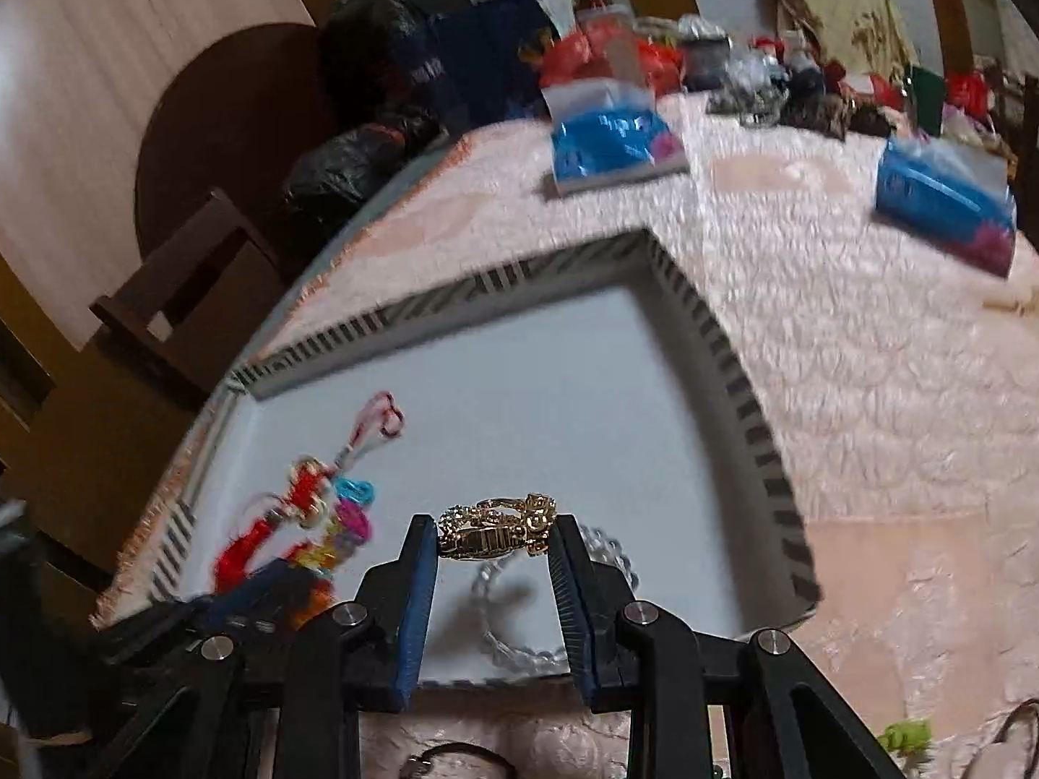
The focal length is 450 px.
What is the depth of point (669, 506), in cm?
16.9
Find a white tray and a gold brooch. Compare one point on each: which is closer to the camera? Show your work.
White tray: pixel (582, 376), depth ~ 23.0 cm
Gold brooch: pixel (498, 527), depth ~ 12.9 cm
Depths: 12.9 < 23.0
Closer to the camera: gold brooch
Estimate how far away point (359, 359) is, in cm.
31.2
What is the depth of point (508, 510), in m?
0.134
